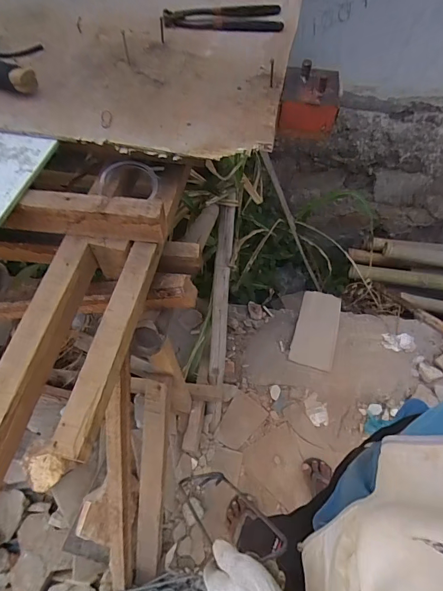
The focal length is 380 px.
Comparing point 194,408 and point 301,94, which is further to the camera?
point 194,408

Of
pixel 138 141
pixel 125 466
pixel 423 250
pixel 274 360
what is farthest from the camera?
pixel 423 250

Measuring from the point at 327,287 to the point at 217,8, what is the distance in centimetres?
151.2

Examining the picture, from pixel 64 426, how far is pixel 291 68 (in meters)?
0.631

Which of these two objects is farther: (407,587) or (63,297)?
(63,297)

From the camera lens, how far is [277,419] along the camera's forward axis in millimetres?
1342

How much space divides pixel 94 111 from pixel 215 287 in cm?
77.7

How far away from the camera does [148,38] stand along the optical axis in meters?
0.670

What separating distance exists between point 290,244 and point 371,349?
71.1 centimetres

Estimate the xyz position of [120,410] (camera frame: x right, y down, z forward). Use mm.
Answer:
(-213, 242, 792)

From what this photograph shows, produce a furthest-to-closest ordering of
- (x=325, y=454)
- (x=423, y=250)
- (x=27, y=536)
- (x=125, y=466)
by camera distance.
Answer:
(x=423, y=250) → (x=325, y=454) → (x=27, y=536) → (x=125, y=466)

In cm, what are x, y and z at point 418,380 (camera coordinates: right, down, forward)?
(71.4, 30.7, 136.4)

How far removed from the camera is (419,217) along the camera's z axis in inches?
70.09

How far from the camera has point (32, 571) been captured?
1.050m

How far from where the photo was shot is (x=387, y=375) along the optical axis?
4.563 ft

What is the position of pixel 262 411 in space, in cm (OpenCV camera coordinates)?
(14.9, 41.8, 135.3)

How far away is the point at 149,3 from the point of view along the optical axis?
685 mm

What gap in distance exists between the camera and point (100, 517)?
102.2 cm

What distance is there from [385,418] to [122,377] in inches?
38.22

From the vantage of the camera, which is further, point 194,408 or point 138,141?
point 194,408

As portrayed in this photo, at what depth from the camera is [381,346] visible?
144.3cm

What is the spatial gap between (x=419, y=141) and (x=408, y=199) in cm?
27.1

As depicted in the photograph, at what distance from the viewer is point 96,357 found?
1.456ft
